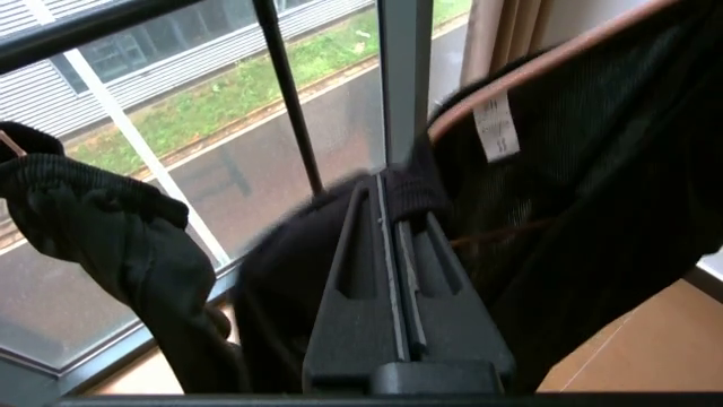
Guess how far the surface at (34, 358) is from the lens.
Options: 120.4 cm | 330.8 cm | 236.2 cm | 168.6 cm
120.4 cm
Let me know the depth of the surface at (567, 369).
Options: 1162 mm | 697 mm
1162 mm
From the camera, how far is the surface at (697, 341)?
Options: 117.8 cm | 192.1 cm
117.8 cm
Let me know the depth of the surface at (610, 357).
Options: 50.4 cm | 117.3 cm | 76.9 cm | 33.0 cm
117.3 cm
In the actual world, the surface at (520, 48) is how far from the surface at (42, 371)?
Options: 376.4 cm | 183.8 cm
183.8 cm
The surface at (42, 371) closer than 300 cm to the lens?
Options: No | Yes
Yes
